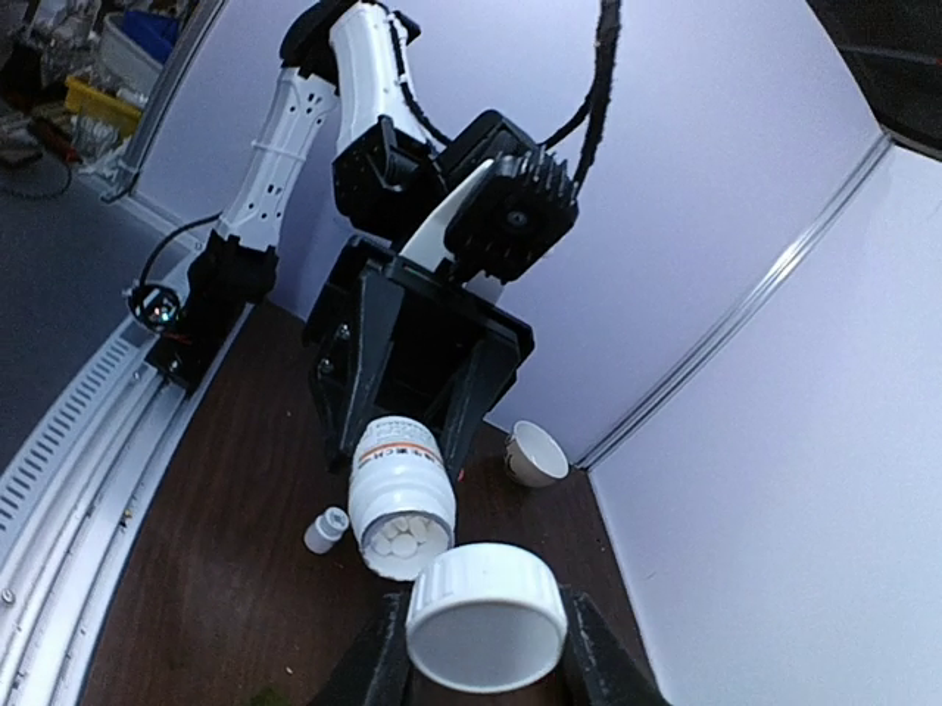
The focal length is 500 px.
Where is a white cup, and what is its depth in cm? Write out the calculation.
Position in the image: (537, 462)
Edges: (510, 436), (555, 482)
Span in pixels = √((555 - 510)² + (482 - 436)²) = 64 px
True span ≈ 10.1 cm
Depth = focal length · true span / span in pixels = 500 · 10.1 / 64 = 78.9 cm
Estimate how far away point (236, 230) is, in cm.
46.0
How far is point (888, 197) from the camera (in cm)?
67.9
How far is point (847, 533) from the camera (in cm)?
52.3
